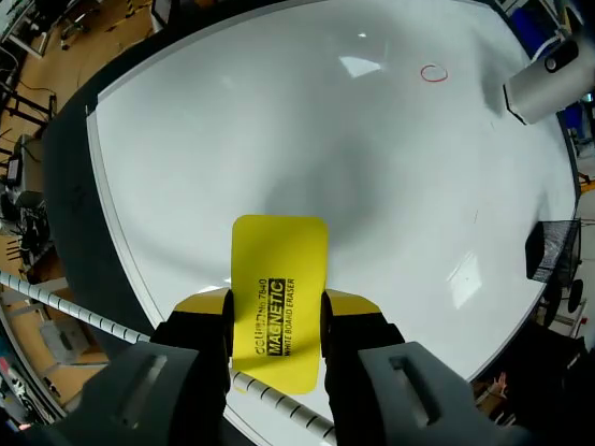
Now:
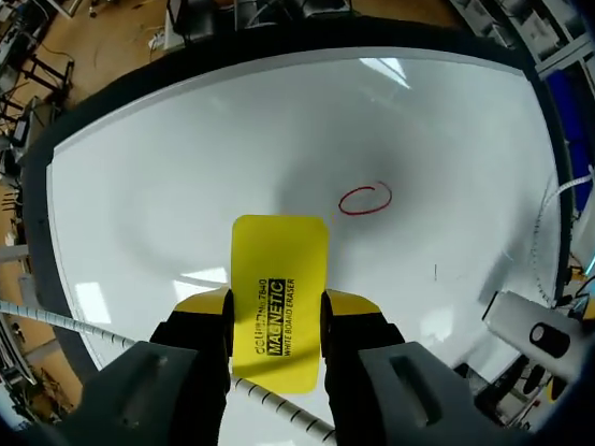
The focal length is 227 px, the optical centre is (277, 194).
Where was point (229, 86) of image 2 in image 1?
[310, 7]
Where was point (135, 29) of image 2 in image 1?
[115, 48]
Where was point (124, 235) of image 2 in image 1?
[235, 131]
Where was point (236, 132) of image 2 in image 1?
[332, 32]
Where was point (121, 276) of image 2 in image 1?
[235, 184]
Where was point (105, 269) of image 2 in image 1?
[205, 186]
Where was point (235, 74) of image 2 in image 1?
[310, 1]
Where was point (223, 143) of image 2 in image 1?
[325, 39]
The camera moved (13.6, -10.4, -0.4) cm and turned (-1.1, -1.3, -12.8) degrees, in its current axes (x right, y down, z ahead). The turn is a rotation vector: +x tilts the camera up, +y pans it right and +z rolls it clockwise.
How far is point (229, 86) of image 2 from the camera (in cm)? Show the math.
Match in image 1: (310, 7)
Lens distortion: too large to triangulate
Estimated depth: about 19.5 cm
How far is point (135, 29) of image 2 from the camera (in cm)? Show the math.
Match in image 1: (115, 48)
Lens distortion: too large to triangulate
Estimated depth: about 103.8 cm
